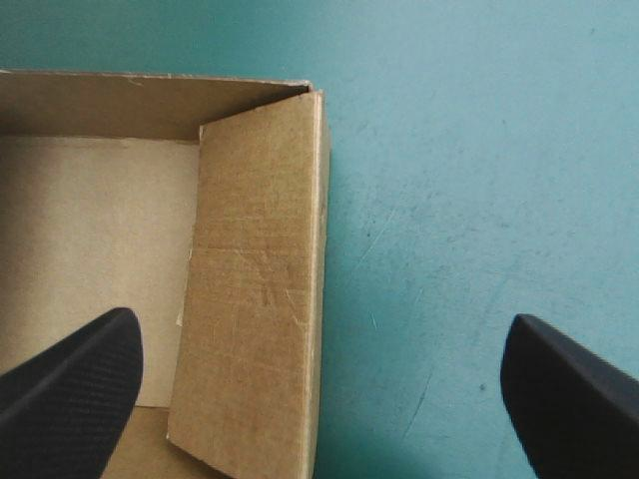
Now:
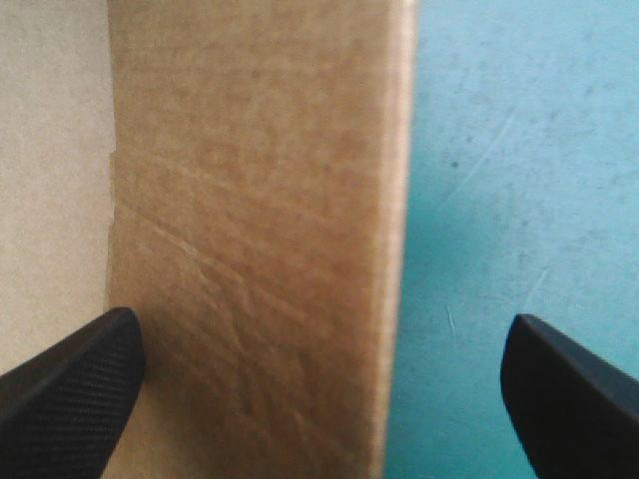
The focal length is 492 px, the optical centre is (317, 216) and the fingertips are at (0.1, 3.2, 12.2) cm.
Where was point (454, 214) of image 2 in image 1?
[371, 261]
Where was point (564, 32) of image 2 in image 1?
[413, 170]
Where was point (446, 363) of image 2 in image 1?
[374, 350]
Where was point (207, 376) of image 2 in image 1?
[246, 301]
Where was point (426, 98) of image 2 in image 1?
[352, 202]
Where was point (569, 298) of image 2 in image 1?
[435, 305]
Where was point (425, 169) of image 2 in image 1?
[353, 237]
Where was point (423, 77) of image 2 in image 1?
[349, 192]
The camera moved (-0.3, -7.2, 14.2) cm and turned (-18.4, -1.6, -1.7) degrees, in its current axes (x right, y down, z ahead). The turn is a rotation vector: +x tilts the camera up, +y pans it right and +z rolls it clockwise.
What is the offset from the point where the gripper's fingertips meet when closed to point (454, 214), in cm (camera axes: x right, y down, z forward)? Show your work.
Match in image 1: (371, 261)
Lens distortion: small
Without the rotation = (371, 261) rotated by (18.4, 1.6, 1.7) degrees = (387, 103)
Disparity in y = 103 - 214 = -111 px
Pixels from centre = 103 - 216 = -113 px
Depth = (focal length * move down - pixels from centre * move ahead) / disparity = (492 * (-7.2) - (-113) * 14.2) / (-111) = (-3542.4 - (-1604.6)) / (-111) = -1937.8 / (-111) = 17.5 cm
Right of the camera = (x - centre x) * depth / focal length = (454 - 317) * 17.5 / 492 = 4.9 cm
Down from the camera = (y - centre y) * depth / focal length = (214 - 216) * 17.5 / 492 = -0.1 cm
Offset = (right, down, depth) - fingertips = (4.9, -0.1, 17.5) - (0.1, 3.2, 12.2) = (4.8, -3.3, 5.3) cm
Between the fingers? no
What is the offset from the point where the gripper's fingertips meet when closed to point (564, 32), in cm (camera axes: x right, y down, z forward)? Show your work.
Match in image 1: (413, 170)
Lens distortion: small
Without the rotation = (413, 170) rotated by (18.4, 1.6, 1.7) degrees = (440, 2)
Disparity in x = 440 - 564 = -124 px
Pixels from centre = 440 - 317 = 123 px
Depth = (focal length * move right - pixels from centre * move ahead) / disparity = (492 * (-0.3) - 123 * 14.2) / (-124) = (-147.6 - 1746.6) / (-124) = -1894.2 / (-124) = 15.3 cm
Right of the camera = (x - centre x) * depth / focal length = (564 - 317) * 15.3 / 492 = 7.7 cm
Down from the camera = (y - centre y) * depth / focal length = (32 - 216) * 15.3 / 492 = -5.7 cm
Offset = (right, down, depth) - fingertips = (7.7, -5.7, 15.3) - (0.1, 3.2, 12.2) = (7.6, -8.9, 3.1) cm
Between the fingers? no
